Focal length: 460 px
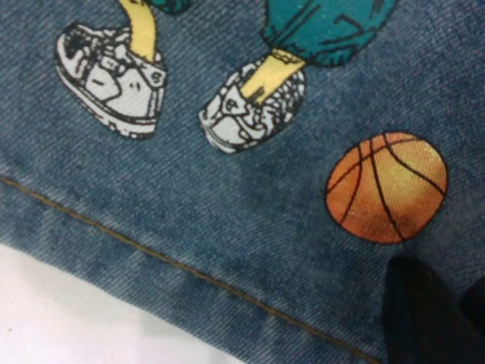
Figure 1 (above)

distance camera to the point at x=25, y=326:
11.2 centimeters.
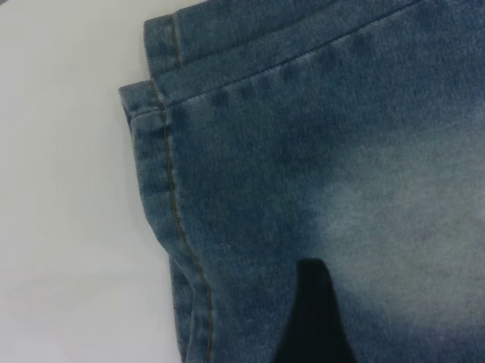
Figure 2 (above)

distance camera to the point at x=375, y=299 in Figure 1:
10.9 centimeters.
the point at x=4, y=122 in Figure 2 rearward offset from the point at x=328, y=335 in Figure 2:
14.9 centimeters.
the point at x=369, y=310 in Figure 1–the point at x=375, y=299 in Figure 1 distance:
0.3 centimeters.
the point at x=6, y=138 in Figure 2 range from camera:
24.0 centimeters.
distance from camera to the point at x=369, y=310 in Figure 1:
10.9 centimeters.
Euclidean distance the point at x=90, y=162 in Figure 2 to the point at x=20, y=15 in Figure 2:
9.0 centimeters.
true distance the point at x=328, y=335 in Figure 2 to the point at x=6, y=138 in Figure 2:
21.0 centimeters.
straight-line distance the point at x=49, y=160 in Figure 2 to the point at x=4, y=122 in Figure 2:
3.3 centimeters.
